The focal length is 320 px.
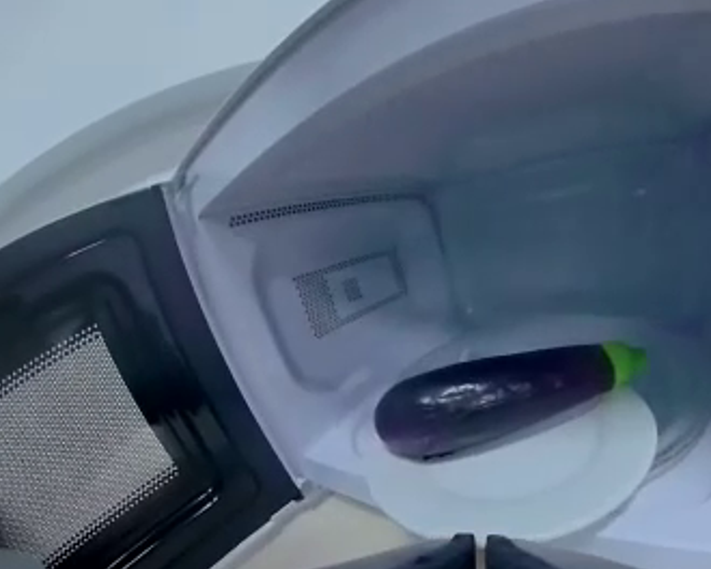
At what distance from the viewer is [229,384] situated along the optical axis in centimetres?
22.7

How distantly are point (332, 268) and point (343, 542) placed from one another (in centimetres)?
22.0

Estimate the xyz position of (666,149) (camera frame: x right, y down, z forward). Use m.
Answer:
(0.238, -0.135, 0.193)

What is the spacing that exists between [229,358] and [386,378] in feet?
0.488

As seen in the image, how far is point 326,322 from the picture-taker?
0.944ft

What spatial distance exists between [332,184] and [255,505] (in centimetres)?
24.2

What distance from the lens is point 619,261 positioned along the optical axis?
0.804 ft

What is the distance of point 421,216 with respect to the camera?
0.368 m

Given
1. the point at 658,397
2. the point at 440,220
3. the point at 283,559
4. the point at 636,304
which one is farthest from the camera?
the point at 440,220

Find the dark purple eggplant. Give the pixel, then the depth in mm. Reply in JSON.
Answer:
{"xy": [485, 399], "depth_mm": 146}

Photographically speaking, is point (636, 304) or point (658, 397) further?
point (636, 304)

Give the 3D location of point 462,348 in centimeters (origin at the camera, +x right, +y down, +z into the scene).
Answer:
(10.7, 6.3, 32.0)

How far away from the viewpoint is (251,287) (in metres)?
0.241

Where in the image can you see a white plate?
[559,483]

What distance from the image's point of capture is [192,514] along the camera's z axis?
20.1 centimetres

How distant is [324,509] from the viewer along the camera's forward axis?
232 mm

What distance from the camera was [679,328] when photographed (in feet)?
0.614

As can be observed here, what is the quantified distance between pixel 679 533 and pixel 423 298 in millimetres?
328

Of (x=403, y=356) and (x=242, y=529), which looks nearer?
(x=242, y=529)
